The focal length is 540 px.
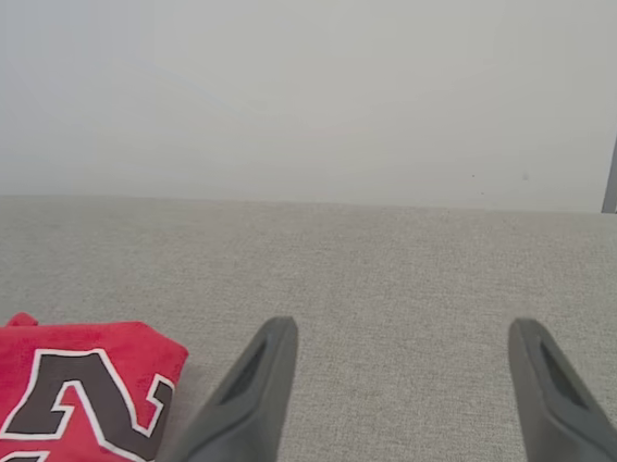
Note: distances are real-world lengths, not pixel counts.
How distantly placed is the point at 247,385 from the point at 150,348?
0.20 meters

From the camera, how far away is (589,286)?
1.123ft

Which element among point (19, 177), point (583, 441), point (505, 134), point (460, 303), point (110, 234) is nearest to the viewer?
point (583, 441)

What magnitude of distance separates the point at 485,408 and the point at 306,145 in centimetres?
50.0

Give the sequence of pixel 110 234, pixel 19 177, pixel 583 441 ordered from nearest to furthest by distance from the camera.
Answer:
pixel 583 441 → pixel 110 234 → pixel 19 177

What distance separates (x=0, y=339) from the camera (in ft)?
0.88

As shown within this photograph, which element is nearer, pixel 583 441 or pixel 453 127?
pixel 583 441

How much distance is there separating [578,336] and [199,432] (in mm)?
284

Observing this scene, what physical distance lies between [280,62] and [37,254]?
13.84 inches

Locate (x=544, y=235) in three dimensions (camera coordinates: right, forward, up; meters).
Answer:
(0.190, 0.412, -0.002)

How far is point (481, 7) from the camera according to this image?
57.9 centimetres

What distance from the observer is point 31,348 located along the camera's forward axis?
0.27 m

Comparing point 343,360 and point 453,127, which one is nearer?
point 343,360

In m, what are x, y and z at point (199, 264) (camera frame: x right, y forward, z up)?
(-0.078, 0.413, -0.025)

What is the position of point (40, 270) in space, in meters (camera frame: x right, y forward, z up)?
(-0.197, 0.435, -0.030)

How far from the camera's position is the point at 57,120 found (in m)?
0.79

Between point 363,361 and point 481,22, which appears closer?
point 363,361

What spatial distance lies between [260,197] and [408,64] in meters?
0.27

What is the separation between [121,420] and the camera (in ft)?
0.79

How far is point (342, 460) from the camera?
0.25m

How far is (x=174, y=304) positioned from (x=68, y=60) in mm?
498

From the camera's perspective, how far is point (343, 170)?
2.339ft

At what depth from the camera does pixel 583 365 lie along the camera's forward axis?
27.6 centimetres
